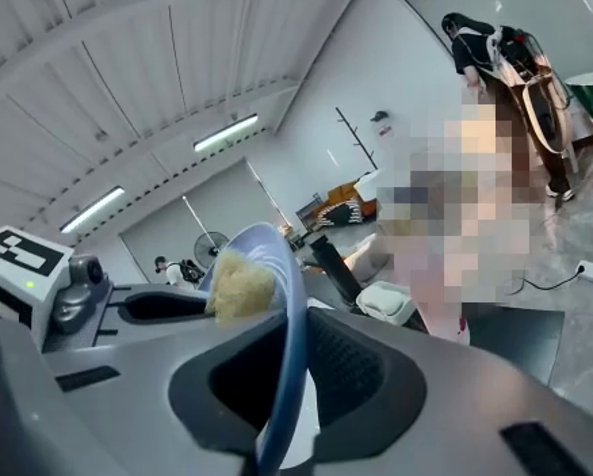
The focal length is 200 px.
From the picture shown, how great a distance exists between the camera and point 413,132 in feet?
7.17

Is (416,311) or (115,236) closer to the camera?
(416,311)

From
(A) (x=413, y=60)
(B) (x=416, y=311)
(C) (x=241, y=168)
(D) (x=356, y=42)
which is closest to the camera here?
(B) (x=416, y=311)

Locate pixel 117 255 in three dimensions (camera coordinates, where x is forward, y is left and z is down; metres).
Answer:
(3.606, 3.792, 0.483)

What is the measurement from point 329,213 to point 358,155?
49.04 inches

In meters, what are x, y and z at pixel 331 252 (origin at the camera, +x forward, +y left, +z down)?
(0.453, -0.077, 0.034)

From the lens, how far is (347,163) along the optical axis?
11.483ft

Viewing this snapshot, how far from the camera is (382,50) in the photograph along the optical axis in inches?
69.77

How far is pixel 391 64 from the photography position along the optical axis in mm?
1814

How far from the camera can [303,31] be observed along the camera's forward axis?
1.96m

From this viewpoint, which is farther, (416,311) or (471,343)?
(416,311)

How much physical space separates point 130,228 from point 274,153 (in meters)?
3.58

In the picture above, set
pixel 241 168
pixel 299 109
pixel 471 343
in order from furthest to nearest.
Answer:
pixel 241 168 → pixel 299 109 → pixel 471 343

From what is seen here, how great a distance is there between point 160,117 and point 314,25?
7.999 feet

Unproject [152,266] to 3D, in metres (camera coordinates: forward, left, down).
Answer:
(3.784, 2.961, 0.652)

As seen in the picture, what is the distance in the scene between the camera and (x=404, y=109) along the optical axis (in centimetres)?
208.3

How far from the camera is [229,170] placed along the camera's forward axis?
4215 mm

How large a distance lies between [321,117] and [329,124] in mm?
218

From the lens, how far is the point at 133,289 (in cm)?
15.1

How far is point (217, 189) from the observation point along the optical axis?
13.574 feet

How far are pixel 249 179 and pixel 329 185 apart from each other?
5.815ft

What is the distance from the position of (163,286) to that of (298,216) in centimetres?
448.4

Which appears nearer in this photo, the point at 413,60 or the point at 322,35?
the point at 413,60
